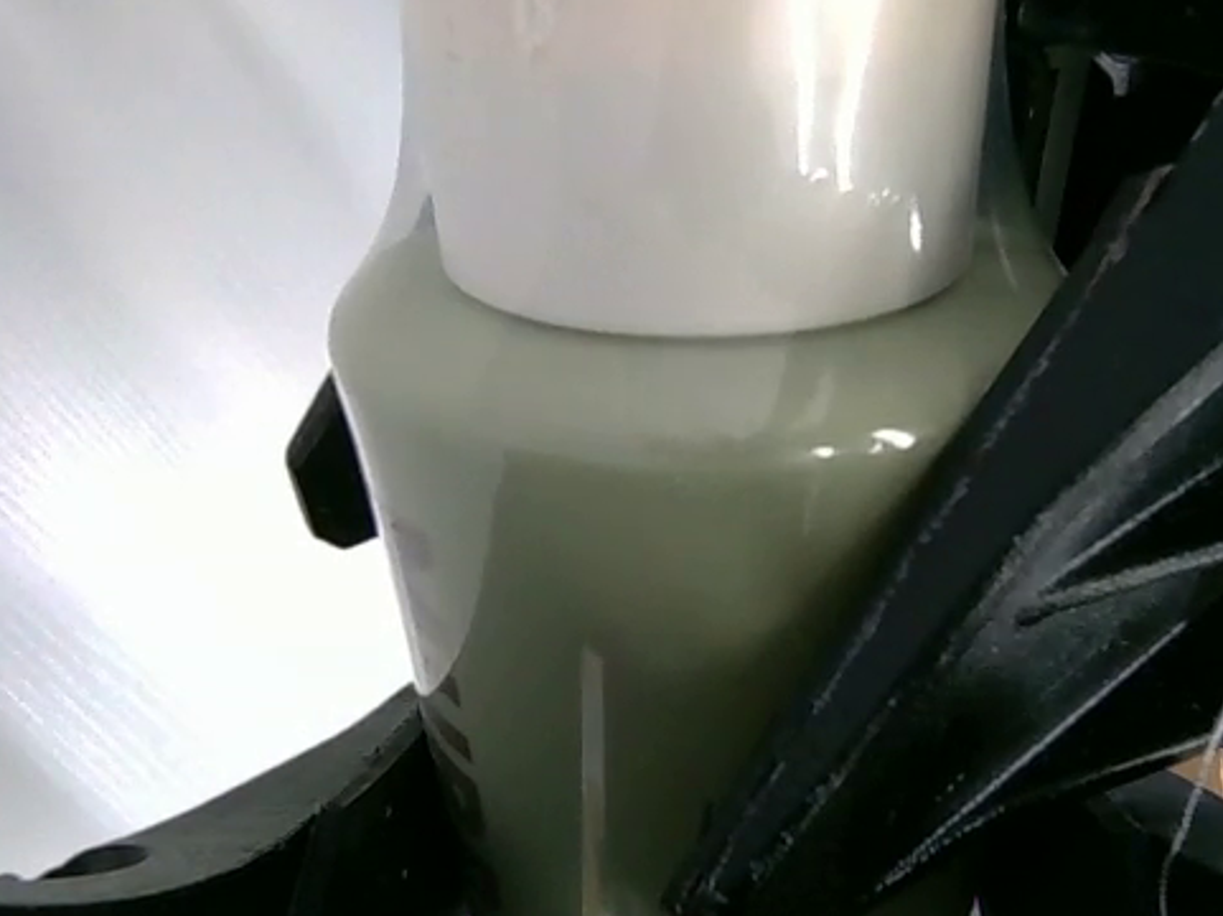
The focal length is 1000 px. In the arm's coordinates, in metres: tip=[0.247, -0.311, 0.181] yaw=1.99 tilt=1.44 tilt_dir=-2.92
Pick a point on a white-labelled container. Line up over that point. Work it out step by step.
White-labelled container: at (690, 136)
Spot straight below the gripper: (122, 802)
Error right in the image: about -0.085 m (measured in the arm's xy plane; from this camera angle, the point appears right of the landing spot)
Error up in the image: about 0.002 m
Image right, in the arm's axes = (cos(yaw), sin(yaw)) = (cos(1.99), sin(1.99)) = (-0.407, 0.913)
Image up, in the arm's axes = (-sin(yaw), cos(yaw)) = (-0.913, -0.407)
Move = error right * image right + error up * image up = -0.085 * (-0.407, 0.913) + 0.002 * (-0.913, -0.407) = (0.033, -0.078) m
Goal = tip + move = (0.247, -0.311) + (0.033, -0.078) = (0.280, -0.389) m
Length of the move = sqrt(0.033^2 + (-0.078)^2) = 0.085 m
Lined up to begin with (within 0.02 m)? 0.085 >= 0.02, so no
